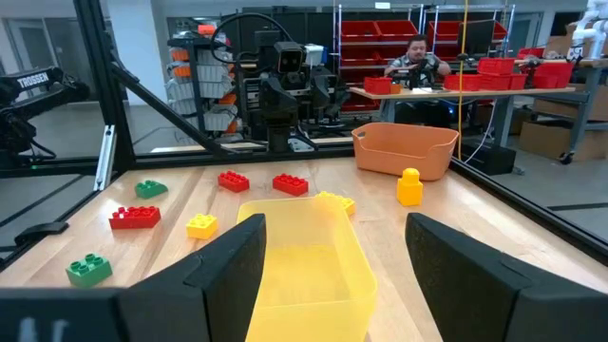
Between the yellow bin at column 330, row 317 and the red block at column 134, row 218, the greater distance from the camera belongs to the red block.
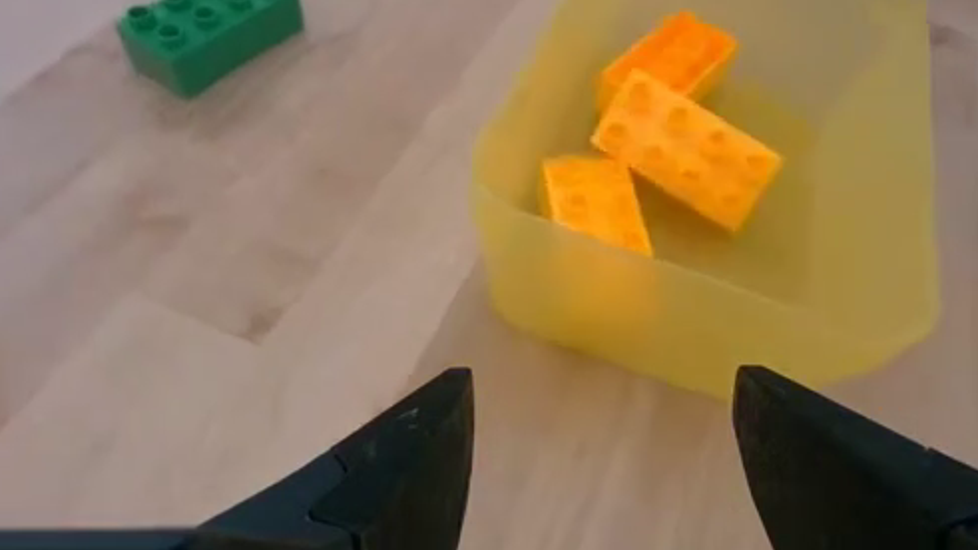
Between the translucent yellow bin at column 670, row 315 and the small yellow block at column 706, row 164, the greater distance from the camera belongs to the small yellow block.
